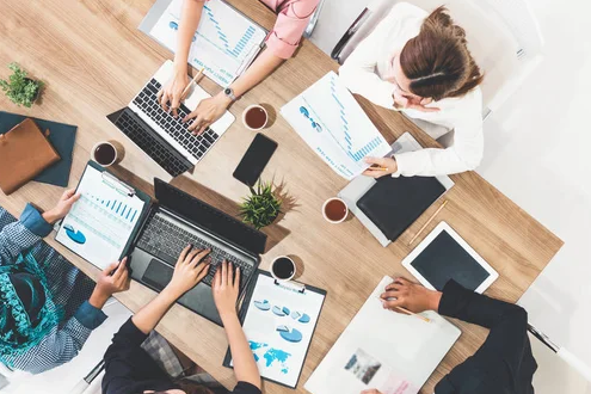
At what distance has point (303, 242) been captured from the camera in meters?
1.59

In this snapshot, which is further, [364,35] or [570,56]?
[570,56]

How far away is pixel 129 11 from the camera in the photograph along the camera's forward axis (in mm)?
1625

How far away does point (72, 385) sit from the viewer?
231 centimetres

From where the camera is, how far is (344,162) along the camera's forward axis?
158cm

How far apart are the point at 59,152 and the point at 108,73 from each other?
31cm

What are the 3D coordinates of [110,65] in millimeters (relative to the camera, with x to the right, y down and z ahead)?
(-628, -447, 1624)

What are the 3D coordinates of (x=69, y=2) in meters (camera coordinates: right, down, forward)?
(-0.77, -0.66, 1.63)

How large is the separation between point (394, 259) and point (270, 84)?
0.71 m

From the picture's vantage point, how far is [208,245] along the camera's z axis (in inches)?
62.2

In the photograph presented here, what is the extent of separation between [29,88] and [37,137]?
160 millimetres

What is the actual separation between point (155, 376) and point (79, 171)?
0.77 meters

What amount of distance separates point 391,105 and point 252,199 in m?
0.54

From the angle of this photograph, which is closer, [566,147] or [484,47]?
[484,47]

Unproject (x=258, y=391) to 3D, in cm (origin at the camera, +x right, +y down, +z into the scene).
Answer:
(-12, 61, 151)

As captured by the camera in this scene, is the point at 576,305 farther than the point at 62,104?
Yes

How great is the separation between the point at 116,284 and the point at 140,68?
728 millimetres

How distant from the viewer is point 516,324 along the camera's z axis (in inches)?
59.4

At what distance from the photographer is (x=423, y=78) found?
4.52 ft

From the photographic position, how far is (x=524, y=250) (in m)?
1.58

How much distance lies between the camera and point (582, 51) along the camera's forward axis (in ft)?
8.22
